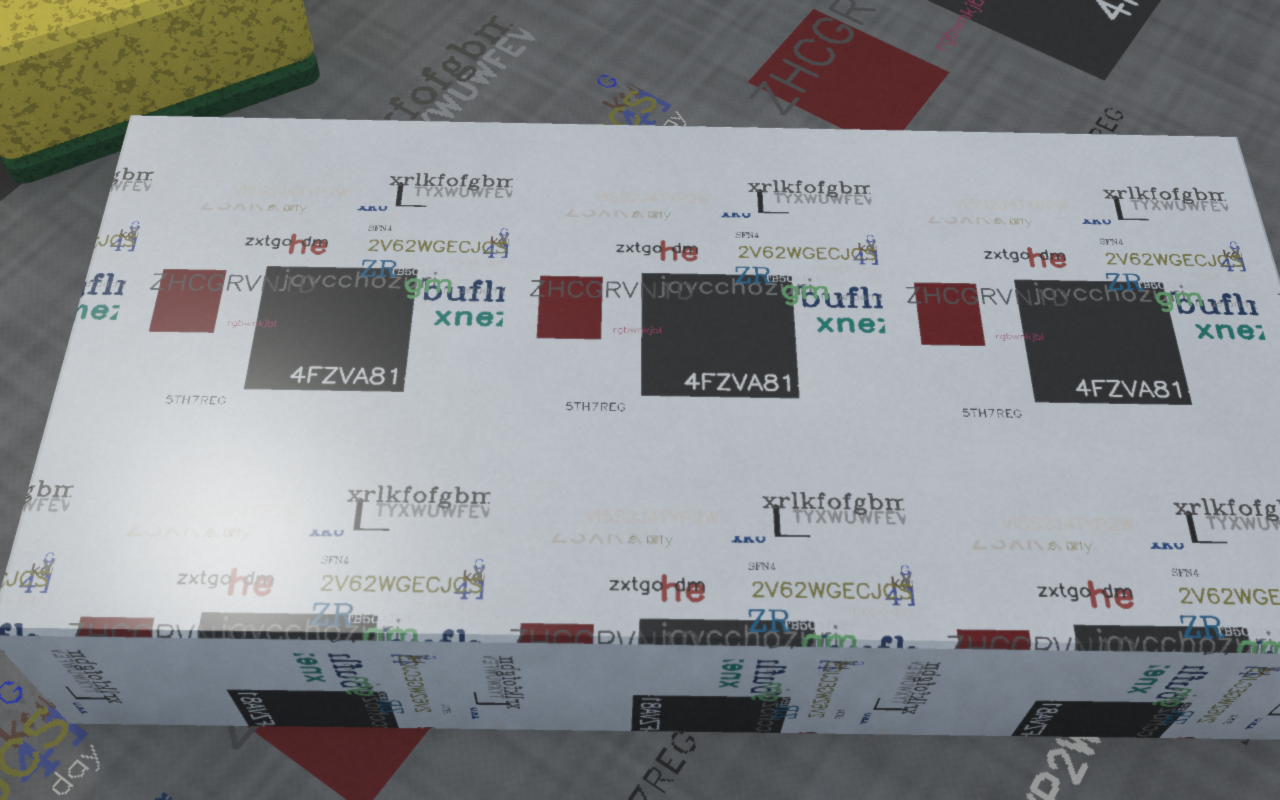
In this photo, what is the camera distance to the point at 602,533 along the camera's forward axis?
0.640ft

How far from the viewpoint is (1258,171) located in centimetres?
28.1

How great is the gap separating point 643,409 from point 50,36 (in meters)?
0.132

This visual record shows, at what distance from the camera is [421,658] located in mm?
192

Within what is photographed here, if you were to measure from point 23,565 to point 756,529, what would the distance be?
0.100m

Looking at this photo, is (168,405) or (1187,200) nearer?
(168,405)

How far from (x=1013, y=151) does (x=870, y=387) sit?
0.055m

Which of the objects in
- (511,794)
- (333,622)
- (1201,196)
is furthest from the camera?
(1201,196)

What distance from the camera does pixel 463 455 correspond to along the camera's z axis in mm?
201

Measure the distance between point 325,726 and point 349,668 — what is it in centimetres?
2.5

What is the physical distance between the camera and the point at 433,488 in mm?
198

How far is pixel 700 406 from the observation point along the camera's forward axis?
20.7cm

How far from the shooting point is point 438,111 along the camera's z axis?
0.936 feet

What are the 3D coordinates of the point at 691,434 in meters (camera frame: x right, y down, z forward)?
(0.007, 0.005, 0.204)

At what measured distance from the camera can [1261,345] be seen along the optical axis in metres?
0.215

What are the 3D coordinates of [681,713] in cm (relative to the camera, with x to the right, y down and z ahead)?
(0.6, 4.6, 20.9)

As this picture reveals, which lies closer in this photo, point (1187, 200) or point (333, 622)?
point (333, 622)

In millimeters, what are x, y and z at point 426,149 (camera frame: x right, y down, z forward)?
(-35, -41, 233)

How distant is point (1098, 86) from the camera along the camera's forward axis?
29.3 centimetres

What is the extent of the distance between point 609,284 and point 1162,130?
0.135 meters

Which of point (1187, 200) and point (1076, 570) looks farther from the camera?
point (1187, 200)

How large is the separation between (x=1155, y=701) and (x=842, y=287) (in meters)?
0.076

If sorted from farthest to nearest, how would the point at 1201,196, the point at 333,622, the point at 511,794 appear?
the point at 1201,196 → the point at 511,794 → the point at 333,622
